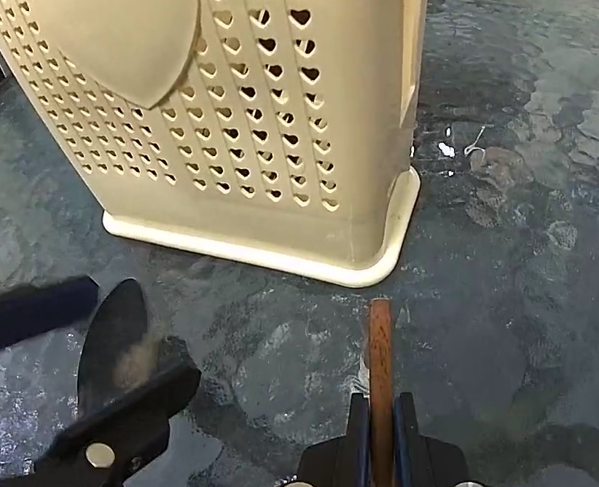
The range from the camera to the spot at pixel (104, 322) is 16.5cm.
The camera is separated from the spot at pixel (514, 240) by 15.8cm.
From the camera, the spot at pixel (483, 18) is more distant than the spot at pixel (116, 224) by 9.5cm.
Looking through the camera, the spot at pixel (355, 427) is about 9.7cm away.
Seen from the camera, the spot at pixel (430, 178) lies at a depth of 18.4cm.
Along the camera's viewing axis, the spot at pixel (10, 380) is 15.6cm out.
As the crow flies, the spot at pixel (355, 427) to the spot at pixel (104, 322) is 11.5cm.
